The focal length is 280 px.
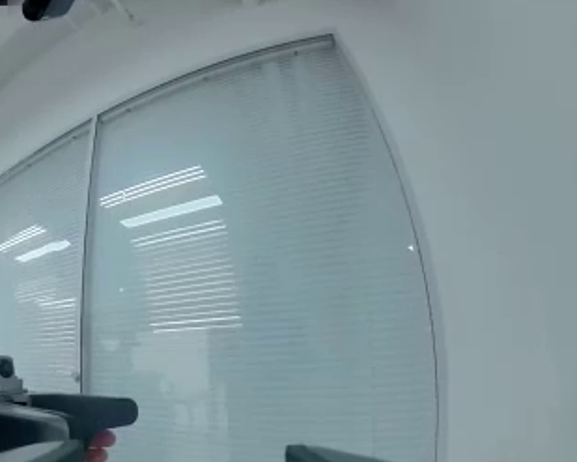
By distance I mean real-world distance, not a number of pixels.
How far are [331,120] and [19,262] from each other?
4.733 ft

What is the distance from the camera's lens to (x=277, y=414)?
0.642 meters

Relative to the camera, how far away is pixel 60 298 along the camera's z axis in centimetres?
80.6

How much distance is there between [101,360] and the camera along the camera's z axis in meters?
0.702

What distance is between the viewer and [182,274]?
820mm

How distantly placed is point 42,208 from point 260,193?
1.055 meters

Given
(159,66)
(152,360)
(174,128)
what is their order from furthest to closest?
(159,66)
(174,128)
(152,360)

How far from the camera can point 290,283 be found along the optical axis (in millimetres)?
792

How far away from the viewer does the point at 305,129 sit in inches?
40.02

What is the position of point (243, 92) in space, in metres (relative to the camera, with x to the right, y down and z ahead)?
(-0.145, -0.551, 1.126)

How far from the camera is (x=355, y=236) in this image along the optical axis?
842 millimetres

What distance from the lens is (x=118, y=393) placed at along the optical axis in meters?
0.655

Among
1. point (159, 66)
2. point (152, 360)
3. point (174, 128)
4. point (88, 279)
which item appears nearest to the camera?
point (152, 360)

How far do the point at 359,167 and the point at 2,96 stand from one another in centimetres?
299.9

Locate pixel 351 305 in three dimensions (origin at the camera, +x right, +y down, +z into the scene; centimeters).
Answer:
(17.2, 18.8, 76.0)

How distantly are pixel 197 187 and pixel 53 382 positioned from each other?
0.897 m

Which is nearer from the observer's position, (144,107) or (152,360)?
(152,360)

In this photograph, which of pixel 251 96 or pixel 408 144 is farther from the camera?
pixel 251 96

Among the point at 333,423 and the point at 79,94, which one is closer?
the point at 333,423

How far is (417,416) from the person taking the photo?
0.635 metres

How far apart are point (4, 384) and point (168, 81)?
4.576 feet

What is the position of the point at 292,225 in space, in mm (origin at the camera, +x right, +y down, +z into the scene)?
(11, -16, 866)

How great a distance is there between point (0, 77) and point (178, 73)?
7.234 feet
